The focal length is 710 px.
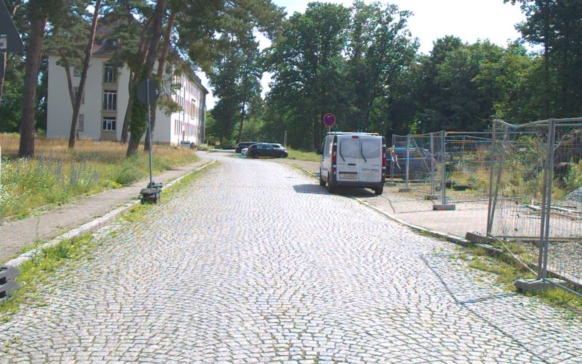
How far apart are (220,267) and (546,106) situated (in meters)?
76.9

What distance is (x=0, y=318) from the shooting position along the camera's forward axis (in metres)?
6.19

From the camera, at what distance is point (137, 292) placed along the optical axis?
727 cm

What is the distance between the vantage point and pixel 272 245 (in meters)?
10.7

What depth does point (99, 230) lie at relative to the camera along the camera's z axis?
12246 mm

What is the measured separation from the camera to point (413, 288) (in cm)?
796

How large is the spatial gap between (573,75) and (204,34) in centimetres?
4926

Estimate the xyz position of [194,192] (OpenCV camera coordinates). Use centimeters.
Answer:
(-286, 29, 2094)

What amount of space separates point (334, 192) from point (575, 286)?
1504 cm

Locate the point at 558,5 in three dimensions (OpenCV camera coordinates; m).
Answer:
(28.14, -17.78, 74.59)

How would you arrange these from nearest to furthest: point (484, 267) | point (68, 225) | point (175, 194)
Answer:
point (484, 267) < point (68, 225) < point (175, 194)

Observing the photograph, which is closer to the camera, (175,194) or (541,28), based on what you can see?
(175,194)

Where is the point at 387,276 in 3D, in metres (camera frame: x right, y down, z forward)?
(1.16, 1.08, 8.57)

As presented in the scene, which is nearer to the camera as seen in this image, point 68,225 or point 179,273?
point 179,273

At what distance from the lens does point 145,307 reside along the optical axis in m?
6.57

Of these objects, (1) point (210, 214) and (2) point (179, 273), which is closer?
(2) point (179, 273)

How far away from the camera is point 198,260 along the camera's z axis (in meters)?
9.21

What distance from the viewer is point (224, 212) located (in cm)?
1531

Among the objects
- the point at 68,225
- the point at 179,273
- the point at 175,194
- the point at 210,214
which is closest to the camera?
the point at 179,273

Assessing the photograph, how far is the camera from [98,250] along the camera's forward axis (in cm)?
998

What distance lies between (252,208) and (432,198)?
773 centimetres

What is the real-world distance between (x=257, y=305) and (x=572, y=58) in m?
80.0

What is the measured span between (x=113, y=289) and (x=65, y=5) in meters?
25.2
